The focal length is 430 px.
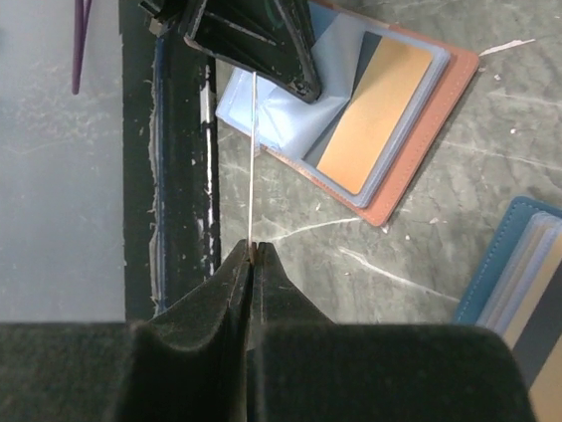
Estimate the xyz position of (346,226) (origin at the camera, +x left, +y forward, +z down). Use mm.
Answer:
(-40, 266, 9)

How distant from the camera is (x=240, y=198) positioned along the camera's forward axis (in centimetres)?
32.2

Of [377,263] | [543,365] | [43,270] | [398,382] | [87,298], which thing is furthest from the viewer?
[43,270]

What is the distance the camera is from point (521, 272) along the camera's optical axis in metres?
0.195

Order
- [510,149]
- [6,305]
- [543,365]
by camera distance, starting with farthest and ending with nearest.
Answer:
1. [6,305]
2. [510,149]
3. [543,365]

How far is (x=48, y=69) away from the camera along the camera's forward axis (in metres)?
0.528

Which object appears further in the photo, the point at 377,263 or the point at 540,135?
the point at 377,263

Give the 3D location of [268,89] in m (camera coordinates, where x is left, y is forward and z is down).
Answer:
(0.009, 0.287, -0.082)

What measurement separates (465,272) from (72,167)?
0.422 metres

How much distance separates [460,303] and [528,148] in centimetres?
8.2

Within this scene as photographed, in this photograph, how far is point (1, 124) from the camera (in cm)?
61.5

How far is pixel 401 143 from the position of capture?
241 millimetres

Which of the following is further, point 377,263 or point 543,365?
point 377,263

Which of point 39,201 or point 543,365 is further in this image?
point 39,201

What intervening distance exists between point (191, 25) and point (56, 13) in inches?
15.80

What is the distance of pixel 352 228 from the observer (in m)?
0.263

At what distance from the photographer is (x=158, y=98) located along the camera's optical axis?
380 mm

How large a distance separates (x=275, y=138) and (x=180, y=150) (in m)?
0.113

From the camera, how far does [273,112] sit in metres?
0.284

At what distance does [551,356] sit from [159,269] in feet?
0.940

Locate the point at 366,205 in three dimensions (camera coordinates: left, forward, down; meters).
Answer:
(-0.049, 0.252, -0.003)

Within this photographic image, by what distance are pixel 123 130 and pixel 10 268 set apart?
1.003 ft

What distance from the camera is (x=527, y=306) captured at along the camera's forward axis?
7.55 inches
